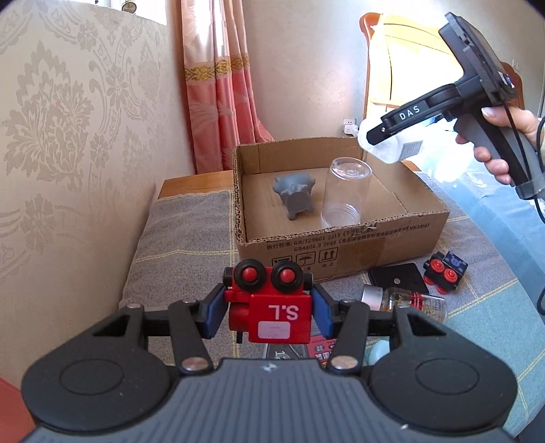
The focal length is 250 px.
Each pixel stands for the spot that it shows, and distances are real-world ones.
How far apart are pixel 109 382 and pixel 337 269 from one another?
25.4 cm

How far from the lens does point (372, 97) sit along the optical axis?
117.6cm

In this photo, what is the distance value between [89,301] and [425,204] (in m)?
0.421

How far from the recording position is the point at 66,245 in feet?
0.605

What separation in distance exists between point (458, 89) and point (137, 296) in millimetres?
391

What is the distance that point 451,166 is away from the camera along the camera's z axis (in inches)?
29.22

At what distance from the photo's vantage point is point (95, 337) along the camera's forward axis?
0.201ft

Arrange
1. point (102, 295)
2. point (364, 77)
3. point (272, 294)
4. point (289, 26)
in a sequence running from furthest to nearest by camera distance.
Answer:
point (364, 77) > point (289, 26) > point (102, 295) > point (272, 294)

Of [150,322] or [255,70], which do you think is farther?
[255,70]

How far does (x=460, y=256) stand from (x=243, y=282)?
335mm

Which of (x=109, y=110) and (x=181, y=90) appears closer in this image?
(x=109, y=110)

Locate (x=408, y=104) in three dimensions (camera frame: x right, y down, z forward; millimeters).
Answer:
(122, -109, 179)

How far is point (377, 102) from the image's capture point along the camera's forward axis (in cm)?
117.6

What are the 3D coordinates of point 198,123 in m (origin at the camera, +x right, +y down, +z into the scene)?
(-0.243, -0.363, 0.793)

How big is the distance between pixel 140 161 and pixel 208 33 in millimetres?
515

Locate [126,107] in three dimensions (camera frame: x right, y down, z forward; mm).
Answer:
(-230, -196, 327)

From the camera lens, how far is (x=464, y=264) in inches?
9.83

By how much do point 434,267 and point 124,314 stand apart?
30.0 cm

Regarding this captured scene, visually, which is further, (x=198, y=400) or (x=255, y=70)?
(x=255, y=70)

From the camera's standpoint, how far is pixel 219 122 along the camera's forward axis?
32.09 inches

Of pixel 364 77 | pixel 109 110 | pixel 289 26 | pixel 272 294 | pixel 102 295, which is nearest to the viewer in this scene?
pixel 272 294

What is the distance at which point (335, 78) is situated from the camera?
1249 millimetres

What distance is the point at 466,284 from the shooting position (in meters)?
0.256
